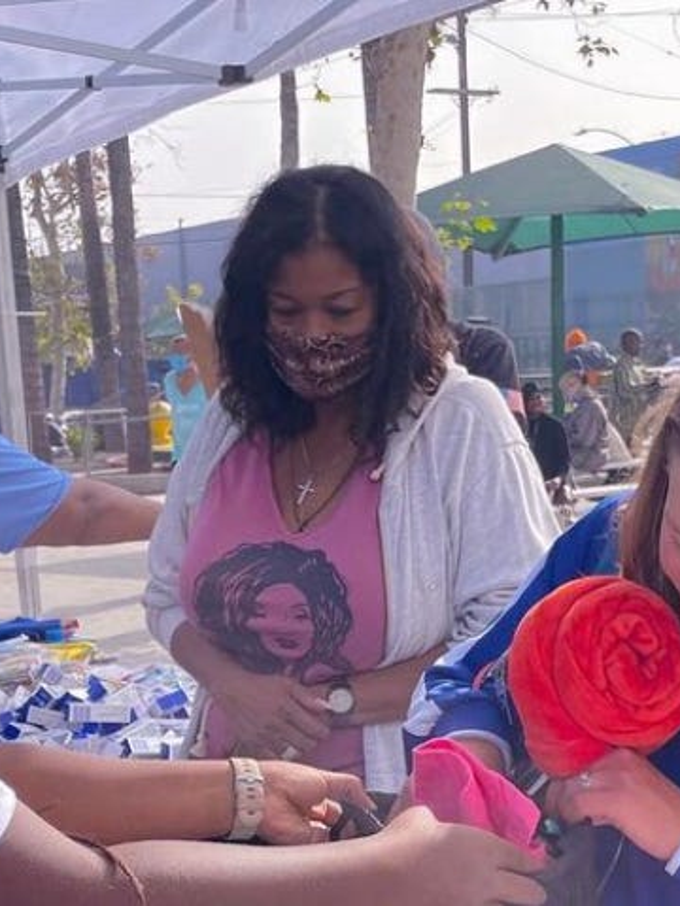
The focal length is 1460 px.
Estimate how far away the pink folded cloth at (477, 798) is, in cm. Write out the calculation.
Edge pixels: (410, 766), (541, 814)
Real size ≈ 14.6 cm
Apparent size = √((541 - 410)² + (814 - 766)²) = 140 px
Distance from the camera = focal length · real size / apparent size = 1460 · 14.6 / 140 = 152.3 cm
